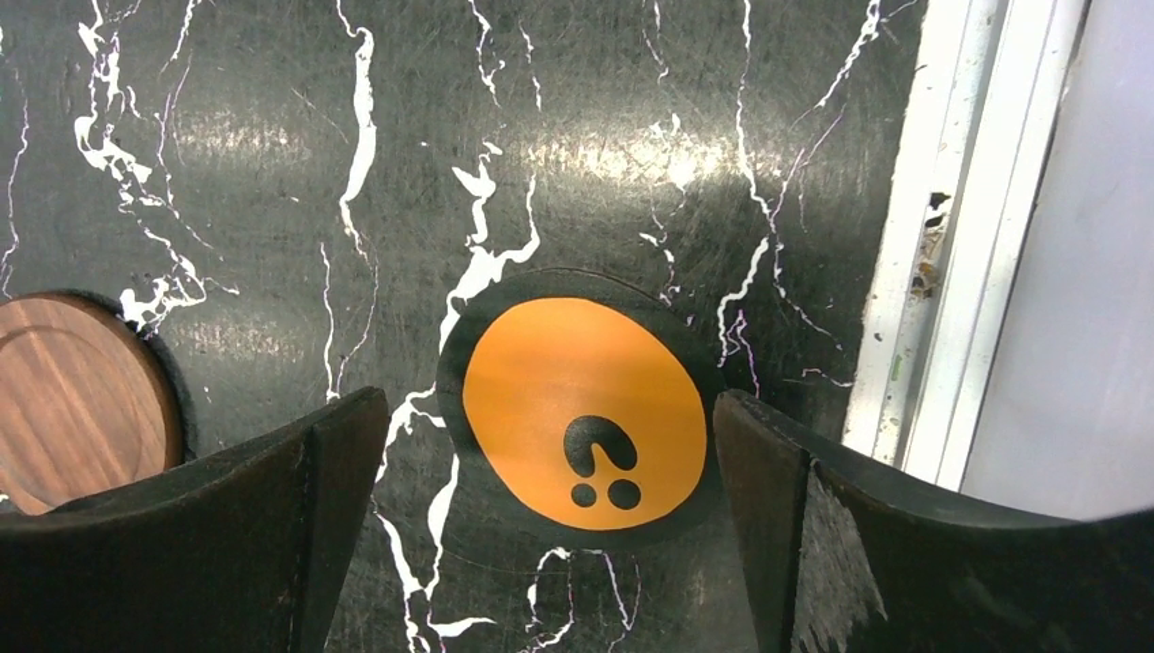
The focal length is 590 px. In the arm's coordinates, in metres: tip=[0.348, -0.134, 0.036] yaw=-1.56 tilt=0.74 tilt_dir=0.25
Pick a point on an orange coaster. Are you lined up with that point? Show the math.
Orange coaster: at (572, 367)
Where the gripper would land if lowered straight down: (568, 380)
Error right in the picture ≈ 0.002 m
Error up in the picture ≈ 0.004 m
Picture right, in the arm's axes = (cos(yaw), sin(yaw)) = (cos(-1.56), sin(-1.56)) = (0.011, -1.000)
Picture up, in the arm's axes = (-sin(yaw), cos(yaw)) = (1.000, 0.011)
Move = error right × picture right + error up × picture up = 0.002 × (0.011, -1.000) + 0.004 × (1.000, 0.011) = (0.004, -0.002) m
Target = tip + move = (0.348, -0.134) + (0.004, -0.002) = (0.352, -0.136) m
Length of the move = √(0.004² + (-0.002)²) = 0.004 m
Lined up (within 0.02 m)? 0.004 < 0.02, so yes
